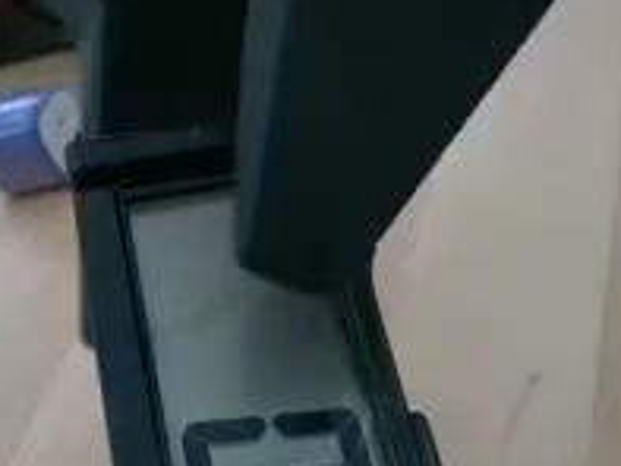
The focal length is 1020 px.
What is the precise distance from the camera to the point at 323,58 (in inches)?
3.80

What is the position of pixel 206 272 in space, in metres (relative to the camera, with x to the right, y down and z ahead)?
(-0.012, 0.004, 0.113)

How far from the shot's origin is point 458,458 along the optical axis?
19.7cm

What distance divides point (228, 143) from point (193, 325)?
25 millimetres

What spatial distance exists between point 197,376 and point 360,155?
0.091ft

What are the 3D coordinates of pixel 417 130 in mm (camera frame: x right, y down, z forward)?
(10, -9, 100)

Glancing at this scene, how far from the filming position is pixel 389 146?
0.101 m

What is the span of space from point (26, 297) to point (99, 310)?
20.3 centimetres

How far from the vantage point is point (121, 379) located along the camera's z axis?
0.341 ft

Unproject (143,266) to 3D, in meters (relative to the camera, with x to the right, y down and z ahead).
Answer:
(-0.019, 0.004, 0.113)

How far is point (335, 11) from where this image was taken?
95 millimetres

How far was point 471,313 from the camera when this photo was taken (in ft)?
0.743

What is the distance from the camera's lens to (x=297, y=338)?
109 millimetres

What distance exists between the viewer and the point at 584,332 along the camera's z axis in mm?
211

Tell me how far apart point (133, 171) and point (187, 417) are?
0.033 metres

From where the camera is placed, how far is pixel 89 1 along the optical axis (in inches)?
6.17
